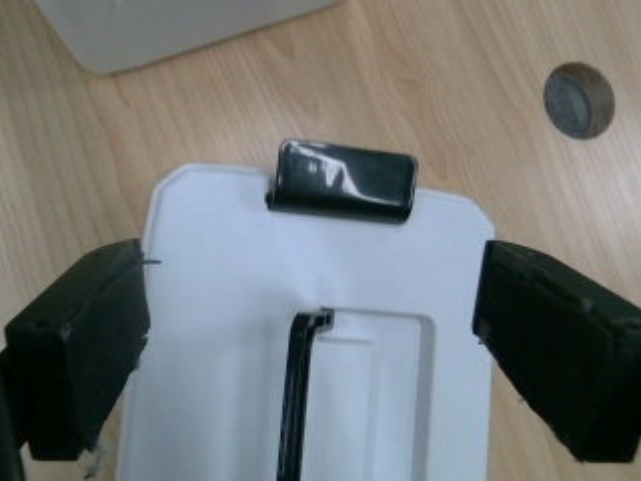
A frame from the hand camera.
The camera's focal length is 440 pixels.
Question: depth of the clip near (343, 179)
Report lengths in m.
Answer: 0.199 meters

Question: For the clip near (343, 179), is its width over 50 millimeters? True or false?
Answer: false

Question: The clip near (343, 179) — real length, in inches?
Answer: 2.5 inches

